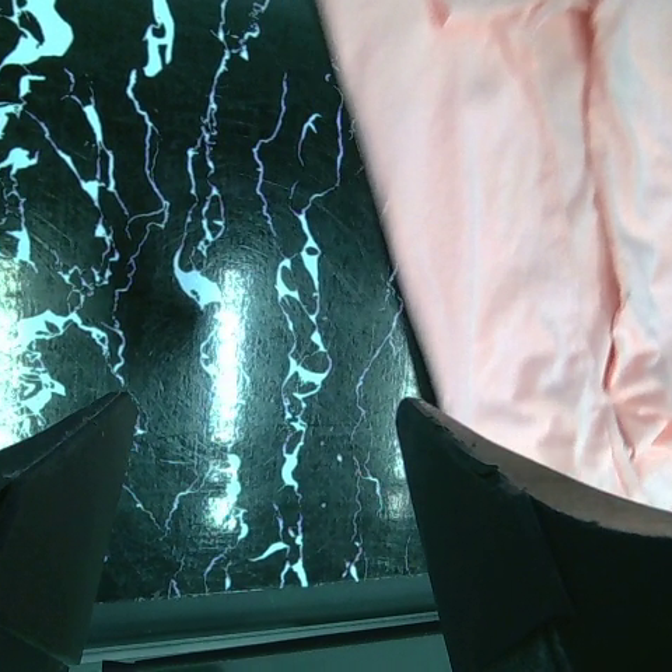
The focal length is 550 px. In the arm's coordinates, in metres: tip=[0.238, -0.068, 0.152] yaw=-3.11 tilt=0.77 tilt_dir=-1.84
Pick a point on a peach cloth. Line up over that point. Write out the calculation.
Peach cloth: at (536, 132)
Where the gripper would land: (191, 341)
Error right in the image ~ 0.202 m
Error up in the image ~ 0.122 m
Image right, in the arm's axes = (cos(yaw), sin(yaw)) = (cos(-3.11), sin(-3.11)) = (-1.000, -0.032)
Image up, in the arm's axes = (-sin(yaw), cos(yaw)) = (0.032, -1.000)
Move = error right * image right + error up * image up = 0.202 * (-1.000, -0.032) + 0.122 * (0.032, -1.000) = (-0.198, -0.128) m
Goal = tip + move = (0.238, -0.068) + (-0.198, -0.128) = (0.040, -0.196) m
Length of the move = sqrt((-0.198)**2 + (-0.128)**2) = 0.236 m
Lined up before the move (within 0.02 m)? 0.236 >= 0.02, so no
